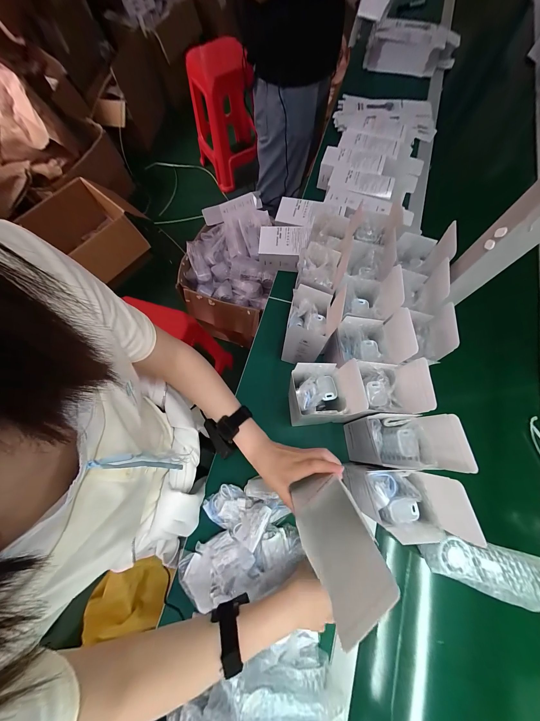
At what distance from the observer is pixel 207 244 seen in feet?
3.676

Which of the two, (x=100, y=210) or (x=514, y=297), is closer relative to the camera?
(x=514, y=297)

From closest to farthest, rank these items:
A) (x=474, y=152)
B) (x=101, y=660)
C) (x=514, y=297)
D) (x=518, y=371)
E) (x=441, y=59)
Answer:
1. (x=101, y=660)
2. (x=514, y=297)
3. (x=518, y=371)
4. (x=441, y=59)
5. (x=474, y=152)

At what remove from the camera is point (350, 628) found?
0.214 metres

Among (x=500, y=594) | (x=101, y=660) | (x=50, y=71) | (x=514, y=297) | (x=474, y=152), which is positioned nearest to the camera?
(x=101, y=660)

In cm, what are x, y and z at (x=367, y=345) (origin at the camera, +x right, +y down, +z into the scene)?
(16.3, -2.5, 42.8)

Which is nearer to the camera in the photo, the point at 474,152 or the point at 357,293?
the point at 357,293

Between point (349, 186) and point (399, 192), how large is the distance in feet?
0.466

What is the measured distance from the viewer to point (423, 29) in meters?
0.852

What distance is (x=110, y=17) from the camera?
154.1cm

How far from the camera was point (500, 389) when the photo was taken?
661 mm

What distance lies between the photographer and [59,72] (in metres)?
1.429

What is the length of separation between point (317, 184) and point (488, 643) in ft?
4.524

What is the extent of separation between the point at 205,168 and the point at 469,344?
1.917 metres

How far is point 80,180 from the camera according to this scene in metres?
1.343

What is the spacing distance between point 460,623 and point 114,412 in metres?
1.165

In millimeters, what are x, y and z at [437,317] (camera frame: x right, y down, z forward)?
(253, -65, 382)

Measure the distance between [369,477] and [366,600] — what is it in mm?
154

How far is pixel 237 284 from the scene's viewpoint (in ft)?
3.564

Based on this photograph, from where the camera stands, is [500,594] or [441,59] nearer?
[500,594]

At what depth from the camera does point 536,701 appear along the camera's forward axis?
572 millimetres

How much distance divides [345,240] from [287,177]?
79.2 centimetres

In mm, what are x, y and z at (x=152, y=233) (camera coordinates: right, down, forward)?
(-695, -752, 1504)
